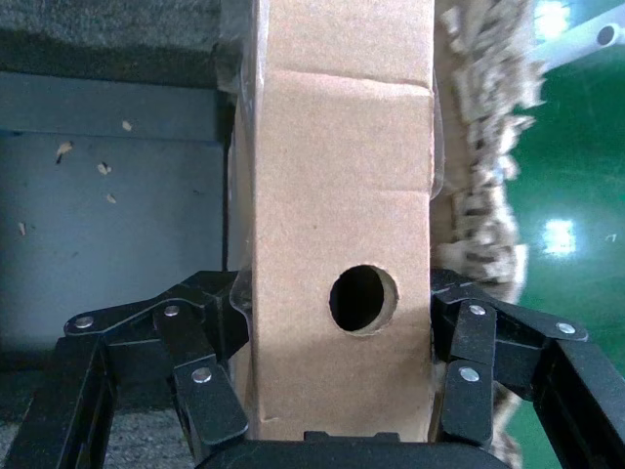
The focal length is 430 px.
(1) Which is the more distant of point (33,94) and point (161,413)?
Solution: Point (33,94).
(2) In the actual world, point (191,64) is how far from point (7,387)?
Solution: 0.256 metres.
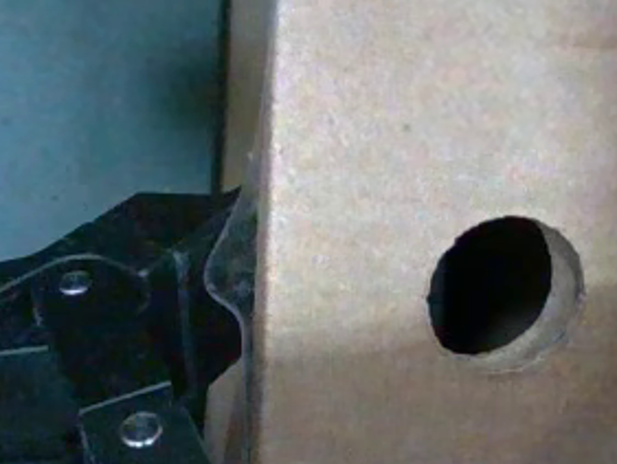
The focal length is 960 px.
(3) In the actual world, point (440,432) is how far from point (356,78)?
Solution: 0.044 metres.
